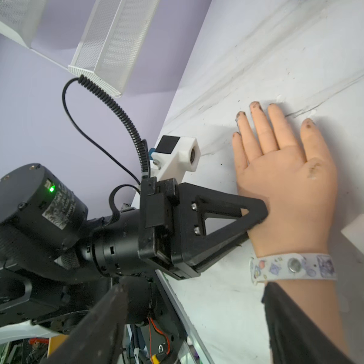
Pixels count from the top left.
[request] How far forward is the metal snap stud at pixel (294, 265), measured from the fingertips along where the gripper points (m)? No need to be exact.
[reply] Approximately 0.04m.
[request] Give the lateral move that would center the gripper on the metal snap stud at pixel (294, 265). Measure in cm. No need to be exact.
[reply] It comes to 7cm right.
